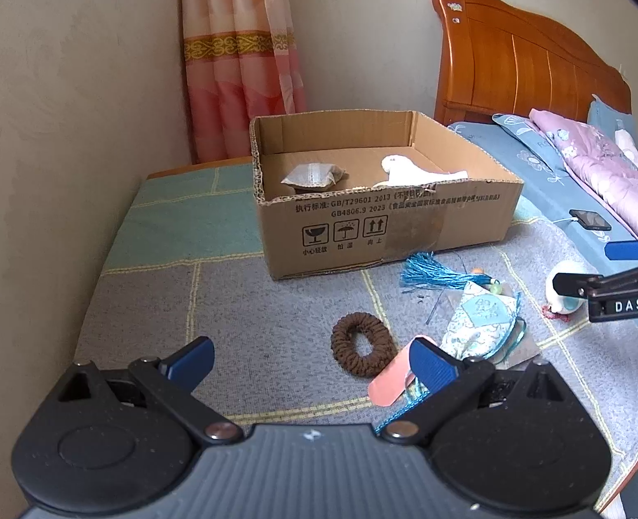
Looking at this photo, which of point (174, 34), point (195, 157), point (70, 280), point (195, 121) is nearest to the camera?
point (70, 280)

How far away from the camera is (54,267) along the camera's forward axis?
19.0 centimetres

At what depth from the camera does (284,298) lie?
238 millimetres

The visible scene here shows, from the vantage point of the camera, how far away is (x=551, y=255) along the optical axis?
273 millimetres

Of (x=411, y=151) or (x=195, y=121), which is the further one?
(x=195, y=121)

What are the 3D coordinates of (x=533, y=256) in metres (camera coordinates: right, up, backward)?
(0.233, 0.005, -0.274)

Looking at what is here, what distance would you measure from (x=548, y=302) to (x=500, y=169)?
0.141m

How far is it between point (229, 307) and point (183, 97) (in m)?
0.684

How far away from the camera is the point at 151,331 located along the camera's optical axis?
8.24 inches

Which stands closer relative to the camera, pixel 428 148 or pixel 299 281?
pixel 299 281

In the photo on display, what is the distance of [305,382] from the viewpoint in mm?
185

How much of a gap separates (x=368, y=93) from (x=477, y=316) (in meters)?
1.174

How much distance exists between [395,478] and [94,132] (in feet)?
1.285

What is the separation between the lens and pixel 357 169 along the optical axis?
0.377 meters

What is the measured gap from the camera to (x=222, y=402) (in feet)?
0.563

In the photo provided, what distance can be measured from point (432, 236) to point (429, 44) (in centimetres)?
119.1

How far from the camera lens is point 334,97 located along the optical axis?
1.100 meters

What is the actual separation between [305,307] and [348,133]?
0.297 meters

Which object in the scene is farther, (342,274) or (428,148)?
(428,148)

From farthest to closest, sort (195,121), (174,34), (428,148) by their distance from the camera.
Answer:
(195,121), (174,34), (428,148)

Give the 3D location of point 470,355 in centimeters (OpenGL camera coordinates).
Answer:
(9.6, -6.0, -17.1)

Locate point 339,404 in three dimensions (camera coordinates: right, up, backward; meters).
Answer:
(0.013, -0.089, -0.173)

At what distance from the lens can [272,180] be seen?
350mm
